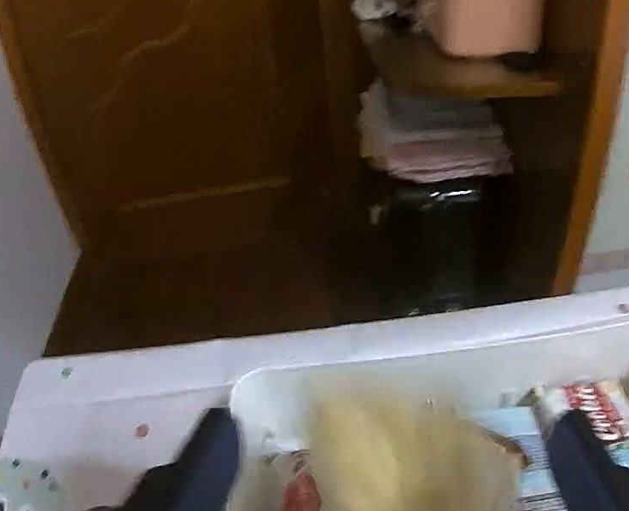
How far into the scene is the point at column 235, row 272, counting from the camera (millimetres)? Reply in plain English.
The point at column 235, row 272 has a depth from the camera of 1521 mm.
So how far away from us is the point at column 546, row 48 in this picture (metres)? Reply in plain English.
The point at column 546, row 48 is at a depth of 0.781 m.
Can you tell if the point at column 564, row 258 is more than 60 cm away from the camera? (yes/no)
Yes.
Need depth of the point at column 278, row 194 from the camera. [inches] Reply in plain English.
The estimated depth of the point at column 278, row 194 from the camera is 60.2 in.
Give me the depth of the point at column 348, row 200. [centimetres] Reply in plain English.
The point at column 348, row 200 has a depth from the camera of 149.4 cm.
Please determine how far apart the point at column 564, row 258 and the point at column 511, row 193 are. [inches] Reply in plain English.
Taking depth into account, the point at column 564, row 258 and the point at column 511, row 193 are 9.1 in apart.
